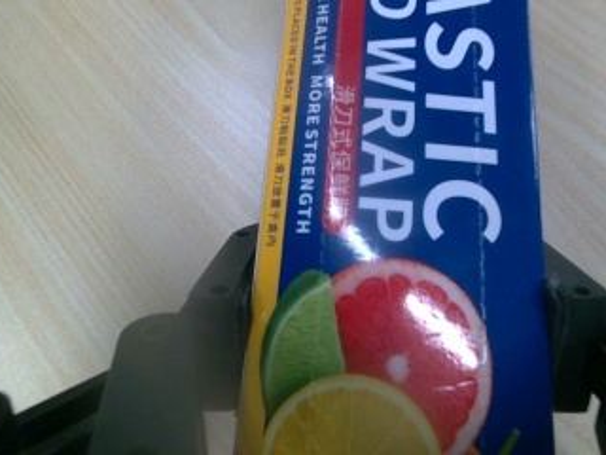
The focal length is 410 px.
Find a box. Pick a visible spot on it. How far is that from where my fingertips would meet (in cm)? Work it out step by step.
Where the fingertips would meet: at (374, 251), depth: about 11.2 cm
Box: at (396, 357), depth: about 6.3 cm
Forward = object depth - fingertip depth = 6.3 - 11.2 = -4.9 cm
Right of the fingertips: about 0.0 cm
Down from the fingertips: about 1.3 cm
Total distance = sqrt(forward^2 + right^2 + down^2) = sqrt((-4.9)^2 + 0.0^2 + 1.3^2) = 5.1 cm
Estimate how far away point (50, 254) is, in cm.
12.6
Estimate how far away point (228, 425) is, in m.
0.098
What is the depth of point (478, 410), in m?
0.062
